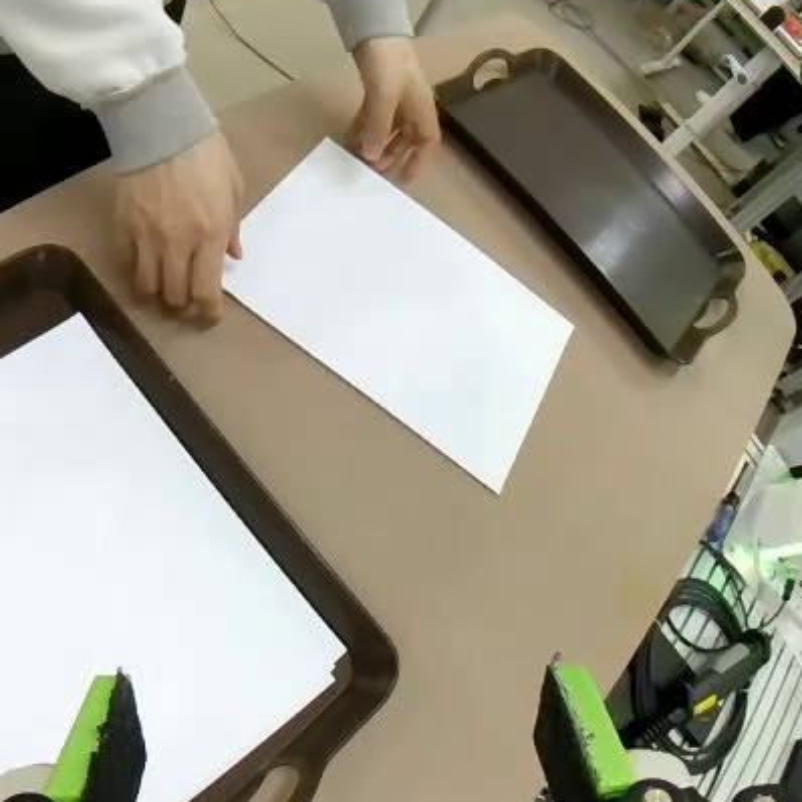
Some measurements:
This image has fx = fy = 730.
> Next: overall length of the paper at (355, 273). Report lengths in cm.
30
